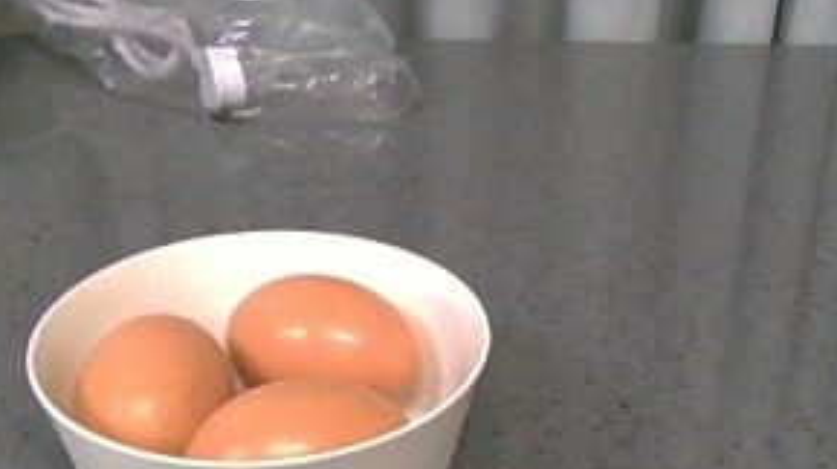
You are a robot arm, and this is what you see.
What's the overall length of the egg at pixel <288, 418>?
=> Around 1.9 inches.
